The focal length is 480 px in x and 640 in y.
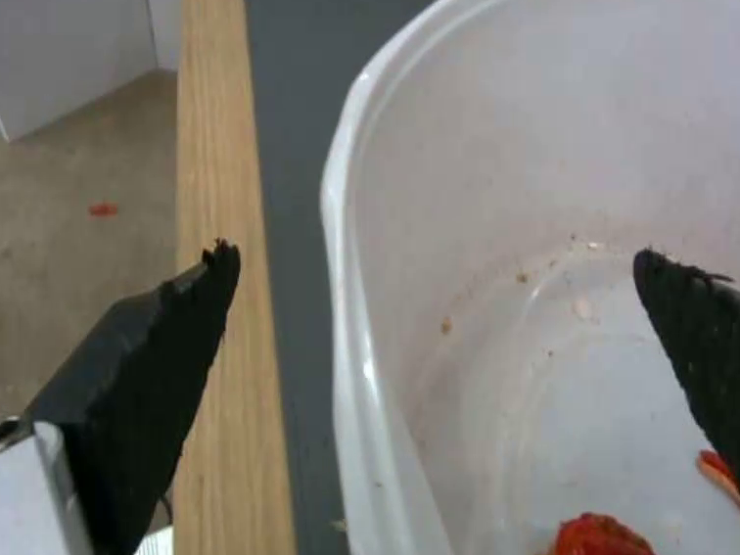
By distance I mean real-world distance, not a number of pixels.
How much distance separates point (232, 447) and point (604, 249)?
6.59 inches

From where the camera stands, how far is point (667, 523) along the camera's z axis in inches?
6.51

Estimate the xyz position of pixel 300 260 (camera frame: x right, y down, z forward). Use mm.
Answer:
(-31, -6, 215)

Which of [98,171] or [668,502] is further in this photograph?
[98,171]

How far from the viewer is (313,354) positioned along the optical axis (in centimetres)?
19.4

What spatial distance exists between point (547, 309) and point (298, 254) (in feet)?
0.367

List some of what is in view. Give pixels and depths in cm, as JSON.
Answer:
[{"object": "white bowl", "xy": [537, 133], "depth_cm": 18.1}]

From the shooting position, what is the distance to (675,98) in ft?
0.567

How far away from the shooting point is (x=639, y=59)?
0.555ft

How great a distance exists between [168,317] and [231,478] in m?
0.084

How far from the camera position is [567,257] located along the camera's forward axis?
20.8 cm

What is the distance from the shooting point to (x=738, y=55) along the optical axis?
15.8 cm

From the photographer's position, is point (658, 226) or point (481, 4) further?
point (658, 226)

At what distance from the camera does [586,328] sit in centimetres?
20.0

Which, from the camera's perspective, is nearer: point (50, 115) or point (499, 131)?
point (499, 131)

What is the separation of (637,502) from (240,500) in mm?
142

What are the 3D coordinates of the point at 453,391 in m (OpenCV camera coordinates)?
(0.033, 0.033, 0.184)

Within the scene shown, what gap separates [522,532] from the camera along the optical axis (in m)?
0.162
